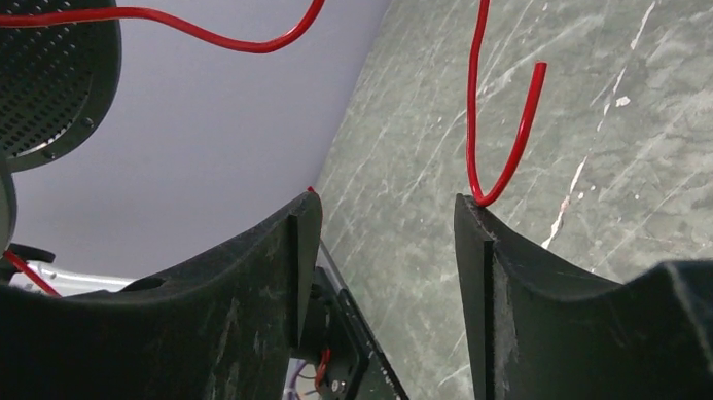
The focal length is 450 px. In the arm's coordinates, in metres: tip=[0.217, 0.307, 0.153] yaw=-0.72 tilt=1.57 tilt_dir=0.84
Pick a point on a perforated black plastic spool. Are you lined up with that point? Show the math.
Perforated black plastic spool: at (37, 71)
Spot straight below the gripper: (652, 300)
Offset right in the image ≈ -0.048 m
Offset up in the image ≈ 0.041 m
Image right, in the arm's axes = (cos(yaw), sin(yaw)) = (cos(-0.72), sin(-0.72)) = (0.752, -0.659)
Image up, in the arm's axes = (-sin(yaw), cos(yaw)) = (0.659, 0.752)
Move = offset right × image right + offset up × image up = -0.048 × (0.752, -0.659) + 0.041 × (0.659, 0.752) = (-0.009, 0.062) m
New position = tip + move = (0.217, 0.307) + (-0.009, 0.062) = (0.208, 0.369) m
Length of the move = √((-0.009)² + 0.062²) = 0.063 m
Lined up (within 0.02 m)? 0.063 ≥ 0.02, so no
